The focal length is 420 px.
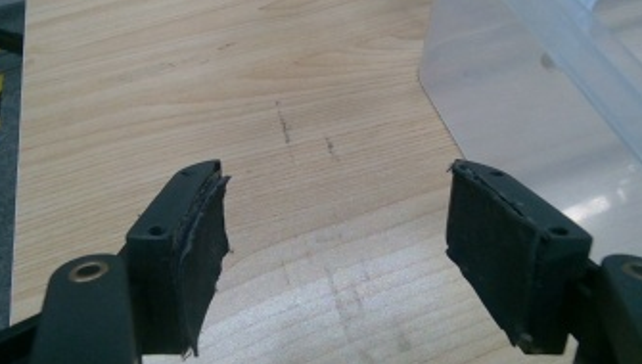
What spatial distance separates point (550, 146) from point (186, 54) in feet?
0.684

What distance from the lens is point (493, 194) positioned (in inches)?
3.44

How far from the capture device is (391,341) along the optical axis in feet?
0.586

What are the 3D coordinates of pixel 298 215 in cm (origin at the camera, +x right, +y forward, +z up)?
(-1.2, 20.6, -1.6)

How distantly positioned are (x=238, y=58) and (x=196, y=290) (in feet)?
0.663

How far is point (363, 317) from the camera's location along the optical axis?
0.603ft

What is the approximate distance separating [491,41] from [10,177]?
42.61 inches

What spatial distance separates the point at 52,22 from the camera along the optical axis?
10.83 inches

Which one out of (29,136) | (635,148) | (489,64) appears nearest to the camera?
(635,148)

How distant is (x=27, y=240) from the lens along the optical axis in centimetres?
20.2

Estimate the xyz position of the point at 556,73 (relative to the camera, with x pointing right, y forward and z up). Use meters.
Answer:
(0.077, 0.140, 0.036)

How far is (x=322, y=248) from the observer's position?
0.650 ft

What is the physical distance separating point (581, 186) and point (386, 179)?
0.086 m

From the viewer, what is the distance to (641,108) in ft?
0.358

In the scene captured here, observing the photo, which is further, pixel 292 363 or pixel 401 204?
pixel 401 204

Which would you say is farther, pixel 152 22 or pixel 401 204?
pixel 152 22

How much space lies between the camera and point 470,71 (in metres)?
0.188

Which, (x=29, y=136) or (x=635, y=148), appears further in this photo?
(x=29, y=136)

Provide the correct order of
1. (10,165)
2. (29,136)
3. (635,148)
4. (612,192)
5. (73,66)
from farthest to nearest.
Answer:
(10,165), (73,66), (29,136), (612,192), (635,148)

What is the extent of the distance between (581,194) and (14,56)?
4.483ft

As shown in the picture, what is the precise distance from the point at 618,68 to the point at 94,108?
24.9cm

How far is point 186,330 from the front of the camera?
75 millimetres

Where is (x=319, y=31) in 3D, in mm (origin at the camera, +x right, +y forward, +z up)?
(-2, 262, 96)
